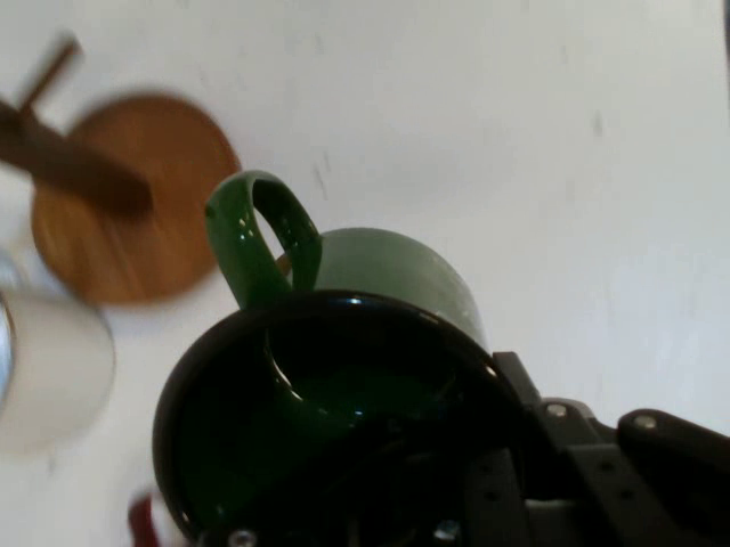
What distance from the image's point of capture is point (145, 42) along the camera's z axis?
1.572 feet

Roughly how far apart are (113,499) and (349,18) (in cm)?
33.6

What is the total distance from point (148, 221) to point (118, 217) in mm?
19

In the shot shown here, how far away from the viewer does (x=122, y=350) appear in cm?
44.1

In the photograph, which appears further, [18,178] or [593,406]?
[18,178]

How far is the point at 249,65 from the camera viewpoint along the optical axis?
17.95 inches

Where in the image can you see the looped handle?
(256, 235)

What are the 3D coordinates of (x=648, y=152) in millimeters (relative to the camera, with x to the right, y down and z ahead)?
(156, -67, 383)

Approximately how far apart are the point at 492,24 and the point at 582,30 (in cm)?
5.2

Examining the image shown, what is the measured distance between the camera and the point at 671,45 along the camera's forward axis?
0.391m

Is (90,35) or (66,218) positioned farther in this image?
(90,35)

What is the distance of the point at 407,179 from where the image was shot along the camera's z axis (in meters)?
0.415

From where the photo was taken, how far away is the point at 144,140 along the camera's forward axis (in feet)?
1.441

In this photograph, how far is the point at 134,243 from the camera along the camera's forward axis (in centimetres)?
43.1

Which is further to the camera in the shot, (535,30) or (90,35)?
(90,35)

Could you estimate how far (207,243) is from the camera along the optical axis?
0.421 meters

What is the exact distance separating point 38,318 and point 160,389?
89mm

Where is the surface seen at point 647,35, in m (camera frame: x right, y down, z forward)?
(0.160, -0.135, 0.396)
